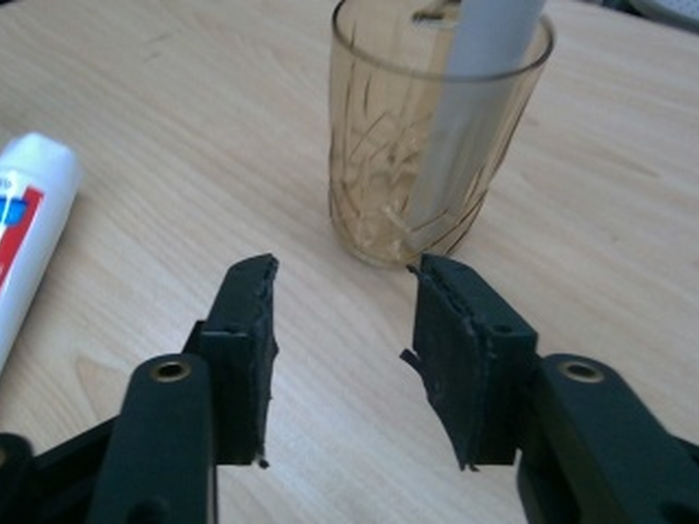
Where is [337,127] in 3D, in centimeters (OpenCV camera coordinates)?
(-0.5, -5.2, 18.5)

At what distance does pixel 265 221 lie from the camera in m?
0.24

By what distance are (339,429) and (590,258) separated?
0.487ft

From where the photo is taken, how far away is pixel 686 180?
11.02 inches

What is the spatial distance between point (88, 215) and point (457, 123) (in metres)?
0.19

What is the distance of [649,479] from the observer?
0.176 feet

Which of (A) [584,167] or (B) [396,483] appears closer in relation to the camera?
(B) [396,483]

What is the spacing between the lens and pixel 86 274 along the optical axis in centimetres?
21.3

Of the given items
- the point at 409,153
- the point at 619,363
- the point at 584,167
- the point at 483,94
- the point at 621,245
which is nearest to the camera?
the point at 483,94

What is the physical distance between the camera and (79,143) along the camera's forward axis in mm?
271

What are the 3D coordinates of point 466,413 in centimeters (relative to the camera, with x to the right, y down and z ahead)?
(2.0, 2.6, 8.2)

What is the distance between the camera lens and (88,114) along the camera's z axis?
0.29 metres

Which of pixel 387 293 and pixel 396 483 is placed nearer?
pixel 396 483

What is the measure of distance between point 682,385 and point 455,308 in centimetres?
16.5

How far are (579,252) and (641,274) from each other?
28 millimetres

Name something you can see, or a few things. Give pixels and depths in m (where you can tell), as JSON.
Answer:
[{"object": "amber glass cup", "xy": [431, 132]}, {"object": "white toothbrush", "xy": [470, 99], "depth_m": 0.152}]

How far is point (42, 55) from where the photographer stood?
33.1 centimetres

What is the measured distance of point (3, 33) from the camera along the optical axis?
34.9 centimetres
